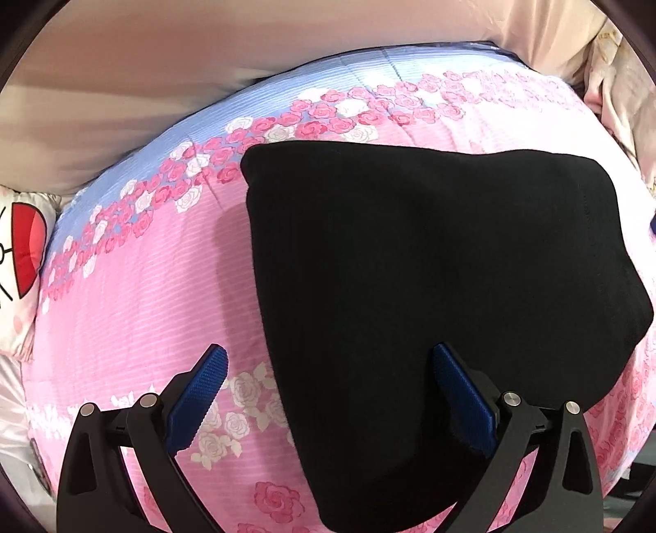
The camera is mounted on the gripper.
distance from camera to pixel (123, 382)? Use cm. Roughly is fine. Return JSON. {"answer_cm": 18}
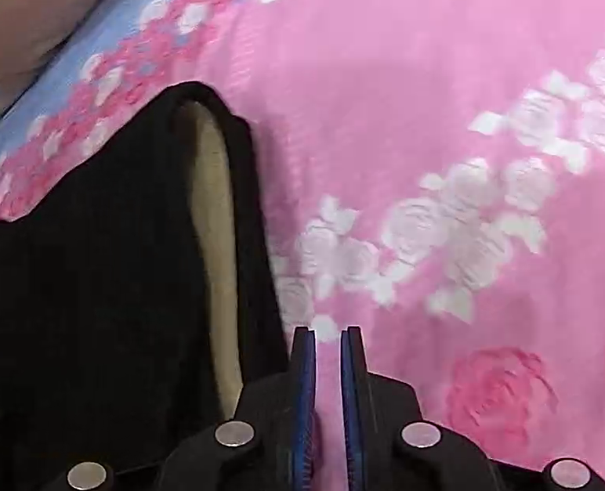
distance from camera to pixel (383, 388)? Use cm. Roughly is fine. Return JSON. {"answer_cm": 9}
